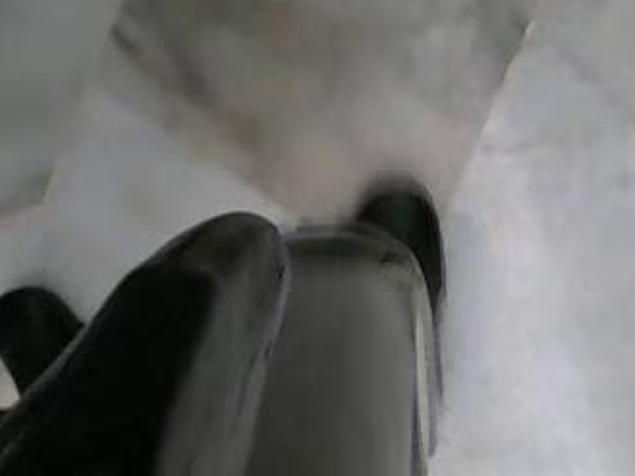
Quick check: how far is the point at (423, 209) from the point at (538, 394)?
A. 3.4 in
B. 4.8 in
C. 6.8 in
C.

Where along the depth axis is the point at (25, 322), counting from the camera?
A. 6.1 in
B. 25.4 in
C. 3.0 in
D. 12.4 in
B.

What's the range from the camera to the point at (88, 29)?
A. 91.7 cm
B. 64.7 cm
B.

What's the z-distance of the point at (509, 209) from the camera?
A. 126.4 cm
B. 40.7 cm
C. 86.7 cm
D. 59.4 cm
D.

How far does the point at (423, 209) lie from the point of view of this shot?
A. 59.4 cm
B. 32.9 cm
A.

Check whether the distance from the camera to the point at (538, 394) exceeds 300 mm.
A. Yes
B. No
A.

